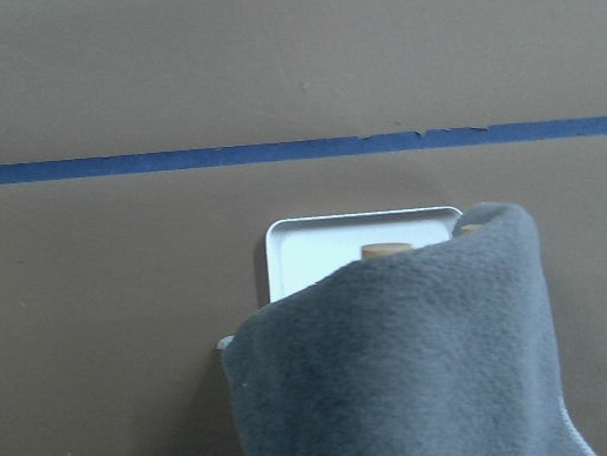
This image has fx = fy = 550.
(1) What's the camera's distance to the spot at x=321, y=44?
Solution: roughly 29.1 cm
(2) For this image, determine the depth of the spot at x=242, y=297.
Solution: roughly 29.5 cm
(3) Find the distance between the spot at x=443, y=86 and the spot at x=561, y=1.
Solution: roughly 7.8 cm
